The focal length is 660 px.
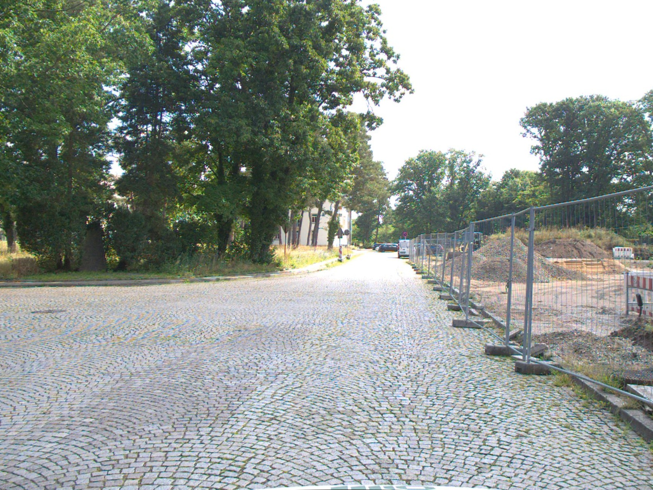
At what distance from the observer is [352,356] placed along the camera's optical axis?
9079 millimetres

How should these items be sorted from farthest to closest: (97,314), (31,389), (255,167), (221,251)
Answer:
(221,251) → (255,167) → (97,314) → (31,389)

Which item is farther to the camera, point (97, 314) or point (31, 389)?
point (97, 314)

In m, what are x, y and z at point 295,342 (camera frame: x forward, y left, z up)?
(10.31, 0.49, -1.45)

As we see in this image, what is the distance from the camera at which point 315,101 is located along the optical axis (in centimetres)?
3621

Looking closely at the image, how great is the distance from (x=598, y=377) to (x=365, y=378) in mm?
2519

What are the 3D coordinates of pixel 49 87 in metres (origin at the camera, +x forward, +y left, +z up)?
(25.42, 10.55, 5.72)

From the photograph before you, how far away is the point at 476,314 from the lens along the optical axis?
15139 mm

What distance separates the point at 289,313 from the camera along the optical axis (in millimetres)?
14130

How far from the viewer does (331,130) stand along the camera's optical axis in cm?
3252

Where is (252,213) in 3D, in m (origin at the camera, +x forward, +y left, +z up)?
(36.81, 4.14, 1.68)

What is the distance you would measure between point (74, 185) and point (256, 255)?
10530mm

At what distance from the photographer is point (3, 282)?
84.2 ft

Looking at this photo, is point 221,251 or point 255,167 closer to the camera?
point 255,167

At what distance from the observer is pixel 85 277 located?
27.6 meters

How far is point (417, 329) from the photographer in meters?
11.9

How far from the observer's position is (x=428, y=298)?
1914 centimetres

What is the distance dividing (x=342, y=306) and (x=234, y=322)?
3.74 metres

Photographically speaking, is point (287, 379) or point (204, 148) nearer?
point (287, 379)

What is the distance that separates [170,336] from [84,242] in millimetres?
22903

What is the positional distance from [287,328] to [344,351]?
2.39 metres

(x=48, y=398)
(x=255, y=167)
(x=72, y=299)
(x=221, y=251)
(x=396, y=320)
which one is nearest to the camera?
(x=48, y=398)

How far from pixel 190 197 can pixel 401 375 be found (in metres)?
31.4
